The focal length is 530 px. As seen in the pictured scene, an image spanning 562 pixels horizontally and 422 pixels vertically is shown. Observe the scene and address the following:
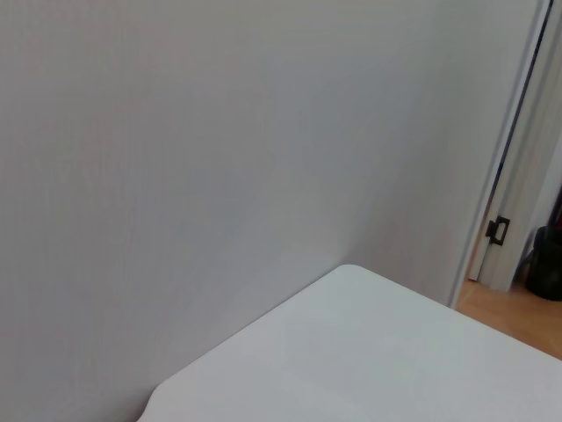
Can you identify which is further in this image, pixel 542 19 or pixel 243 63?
pixel 542 19

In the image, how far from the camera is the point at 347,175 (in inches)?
28.53

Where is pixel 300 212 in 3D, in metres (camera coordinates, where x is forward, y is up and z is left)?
(0.661, 0.001, -0.032)

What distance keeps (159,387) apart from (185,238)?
0.562ft

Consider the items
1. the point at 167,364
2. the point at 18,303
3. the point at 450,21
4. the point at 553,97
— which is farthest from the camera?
the point at 553,97

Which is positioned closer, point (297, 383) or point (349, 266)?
point (297, 383)

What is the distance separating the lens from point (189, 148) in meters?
0.465

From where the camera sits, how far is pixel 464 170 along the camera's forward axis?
3.779 ft

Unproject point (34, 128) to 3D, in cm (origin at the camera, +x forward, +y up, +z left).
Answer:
(34.8, 5.5, 15.5)

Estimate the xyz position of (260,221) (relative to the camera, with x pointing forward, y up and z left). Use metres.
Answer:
(0.598, -0.009, 0.016)

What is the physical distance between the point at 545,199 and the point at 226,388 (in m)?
1.958

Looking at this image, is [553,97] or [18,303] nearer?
[18,303]

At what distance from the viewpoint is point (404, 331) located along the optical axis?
0.696 metres

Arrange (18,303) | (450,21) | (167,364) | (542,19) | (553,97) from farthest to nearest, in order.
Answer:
(553,97) > (542,19) > (450,21) > (167,364) > (18,303)

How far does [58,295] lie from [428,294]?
3.434ft

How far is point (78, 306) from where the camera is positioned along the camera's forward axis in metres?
0.432

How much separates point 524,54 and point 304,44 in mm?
840

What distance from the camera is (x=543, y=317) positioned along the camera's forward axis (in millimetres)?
2100

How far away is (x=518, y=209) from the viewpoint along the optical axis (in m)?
2.104

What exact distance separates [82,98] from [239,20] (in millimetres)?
159

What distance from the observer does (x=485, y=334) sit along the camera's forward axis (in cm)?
70.7

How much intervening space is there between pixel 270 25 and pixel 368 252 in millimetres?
491

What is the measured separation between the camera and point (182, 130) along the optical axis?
45.1cm
